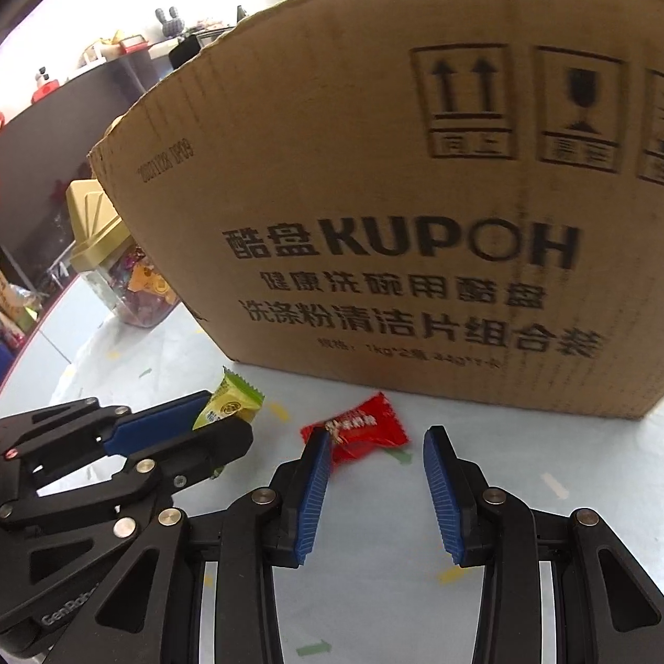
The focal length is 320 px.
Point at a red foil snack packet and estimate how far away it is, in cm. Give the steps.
Location: (367, 428)
Edges: (343, 413), (363, 456)
Size in the image = sqrt((363 - 343)^2 + (456 - 413)^2) = 47 px
Actual size: about 2.0 cm
Depth = focal length * actual size / size in the image = 320 * 2.0 / 47 = 13.6 cm
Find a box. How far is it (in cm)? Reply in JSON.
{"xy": [518, 196], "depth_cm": 5.6}
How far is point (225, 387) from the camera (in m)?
0.128
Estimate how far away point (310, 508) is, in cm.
8.0
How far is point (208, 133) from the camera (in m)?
0.061
